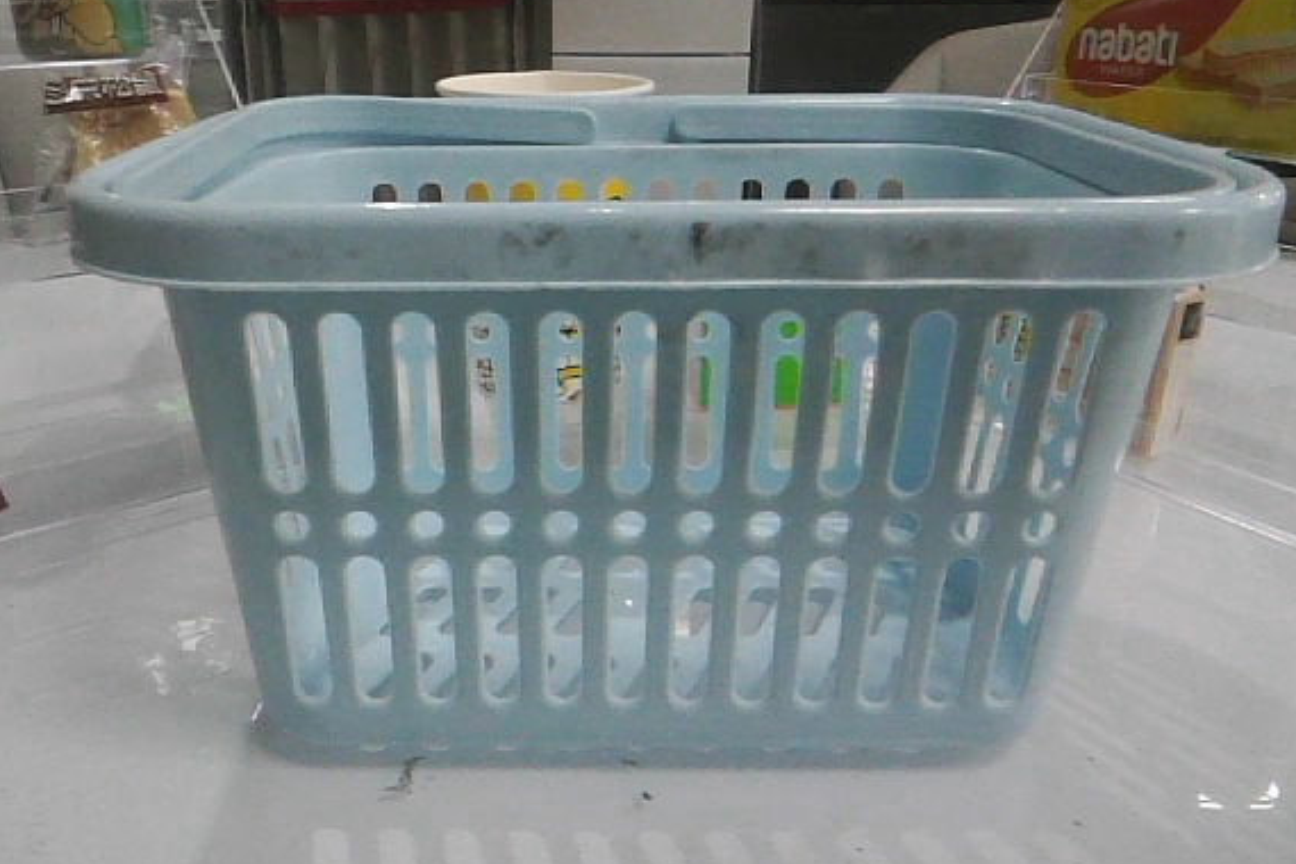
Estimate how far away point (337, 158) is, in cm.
45.9
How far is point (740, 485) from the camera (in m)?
0.31
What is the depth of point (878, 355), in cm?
28.9
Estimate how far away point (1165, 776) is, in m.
0.35
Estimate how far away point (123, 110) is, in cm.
58.0
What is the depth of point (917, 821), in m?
0.34
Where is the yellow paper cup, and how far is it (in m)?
(526, 85), 0.681 m
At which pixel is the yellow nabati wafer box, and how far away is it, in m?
(1210, 51), 0.581 m
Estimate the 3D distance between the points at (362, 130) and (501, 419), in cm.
21.9
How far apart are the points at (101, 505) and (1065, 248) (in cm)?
44.0
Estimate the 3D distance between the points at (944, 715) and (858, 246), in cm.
16.2
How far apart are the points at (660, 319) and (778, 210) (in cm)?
4.4
